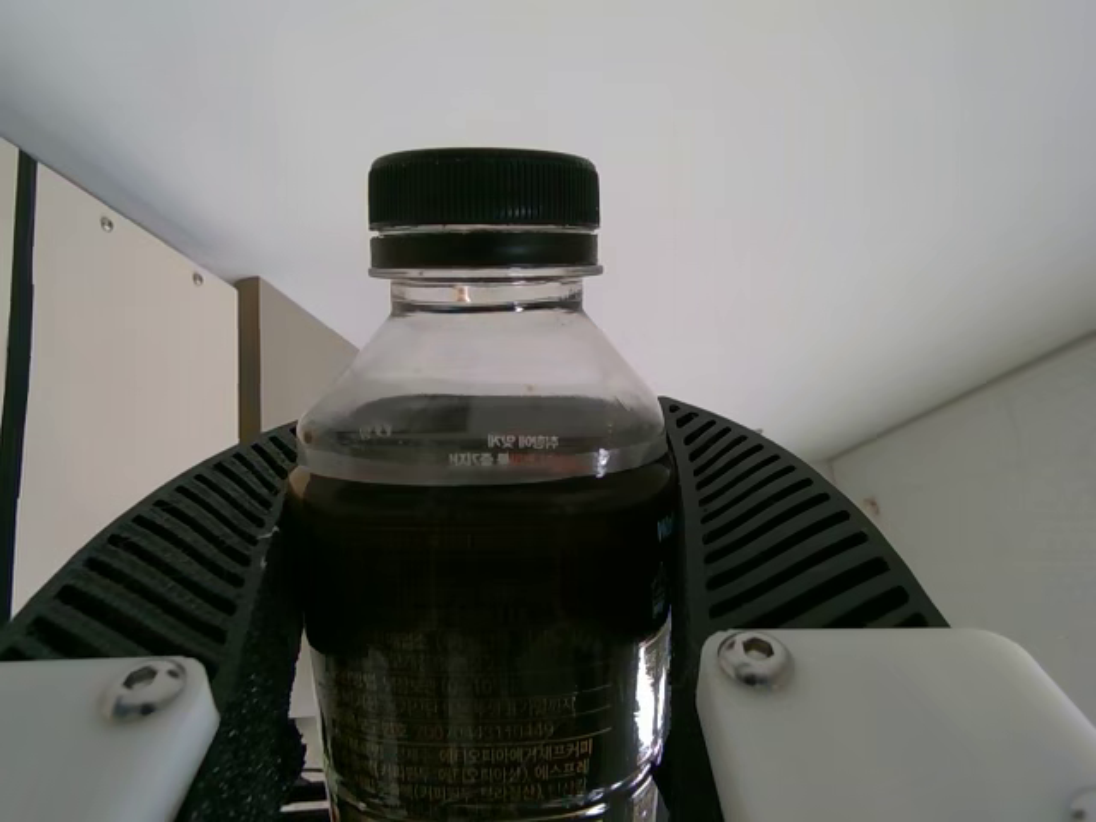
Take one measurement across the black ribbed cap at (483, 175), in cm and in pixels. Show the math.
True size ~ 1.1 cm
Edge pixels: (483, 149), (483, 223)
Apparent size = 223 - 149 = 74 px
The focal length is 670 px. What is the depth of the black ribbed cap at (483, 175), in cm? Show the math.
Depth = focal length * true size / apparent size = 670 * 1.1 / 74 = 10.0 cm
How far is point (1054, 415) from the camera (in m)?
1.248
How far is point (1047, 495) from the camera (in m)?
1.295
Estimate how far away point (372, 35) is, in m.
0.485
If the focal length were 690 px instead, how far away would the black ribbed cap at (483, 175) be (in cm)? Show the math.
Depth = focal length * true size / apparent size = 690 * 1.1 / 74 = 10.3 cm
